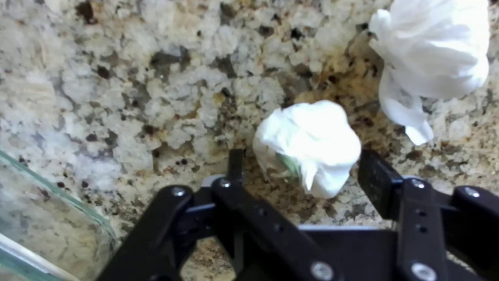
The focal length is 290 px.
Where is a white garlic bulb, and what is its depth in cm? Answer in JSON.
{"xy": [312, 144], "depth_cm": 12.7}
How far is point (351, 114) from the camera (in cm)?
16.2
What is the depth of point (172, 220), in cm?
9.6
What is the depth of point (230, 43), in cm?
14.4
